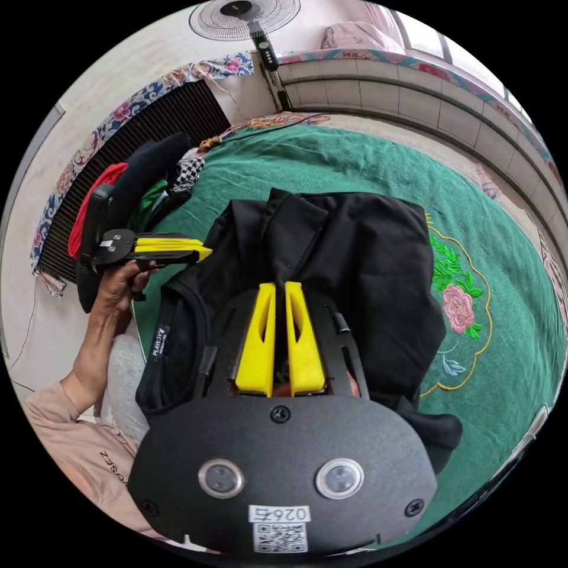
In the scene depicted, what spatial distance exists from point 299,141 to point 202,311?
57.4cm

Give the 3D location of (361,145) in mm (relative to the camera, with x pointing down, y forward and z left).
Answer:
(-405, 342, -213)

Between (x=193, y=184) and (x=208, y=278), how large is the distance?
499 millimetres

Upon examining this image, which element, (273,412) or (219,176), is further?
(219,176)

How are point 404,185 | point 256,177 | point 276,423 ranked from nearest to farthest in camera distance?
point 276,423 < point 404,185 < point 256,177

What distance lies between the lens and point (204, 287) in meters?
0.290

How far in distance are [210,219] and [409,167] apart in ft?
1.759

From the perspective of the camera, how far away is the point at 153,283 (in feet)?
1.231

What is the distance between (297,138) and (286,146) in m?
0.052

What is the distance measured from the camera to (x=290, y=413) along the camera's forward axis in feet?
0.151

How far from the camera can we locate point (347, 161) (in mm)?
341

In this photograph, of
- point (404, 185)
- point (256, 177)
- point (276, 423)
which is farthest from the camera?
point (256, 177)

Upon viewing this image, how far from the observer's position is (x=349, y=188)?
0.315 metres

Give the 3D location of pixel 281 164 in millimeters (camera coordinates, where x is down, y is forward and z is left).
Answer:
(-370, 421, 14)

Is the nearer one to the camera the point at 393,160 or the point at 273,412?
the point at 273,412

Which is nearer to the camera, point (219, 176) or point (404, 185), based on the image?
point (404, 185)

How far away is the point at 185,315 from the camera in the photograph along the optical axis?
27.6 centimetres

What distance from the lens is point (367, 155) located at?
32.4cm

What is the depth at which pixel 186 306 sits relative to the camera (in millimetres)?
280

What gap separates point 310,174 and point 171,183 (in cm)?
49.4

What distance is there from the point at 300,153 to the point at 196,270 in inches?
17.55

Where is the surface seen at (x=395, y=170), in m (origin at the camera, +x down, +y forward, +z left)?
(-0.278, 0.285, -0.258)

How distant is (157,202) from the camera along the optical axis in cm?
41.4
